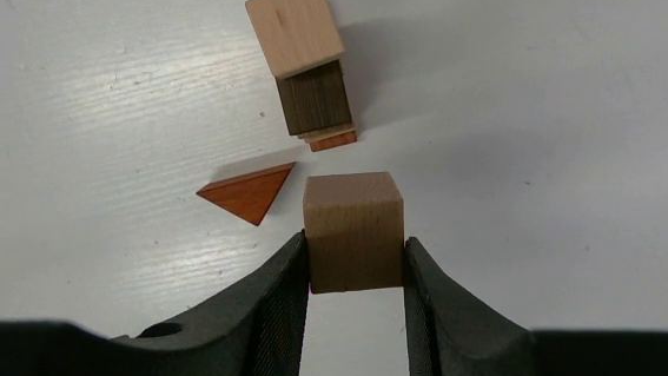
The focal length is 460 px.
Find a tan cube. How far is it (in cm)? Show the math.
Position in the image: (351, 211)
Endpoints: (306, 236), (403, 228)
Size in the image = sqrt((403 - 306)^2 + (236 - 228)^2) = 97 px
True size: about 2.9 cm
Depth = focal length * true size / size in the image = 460 * 2.9 / 97 = 13.8 cm
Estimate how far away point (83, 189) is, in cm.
29.5
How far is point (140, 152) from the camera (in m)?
0.29
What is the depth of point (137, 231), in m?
0.30
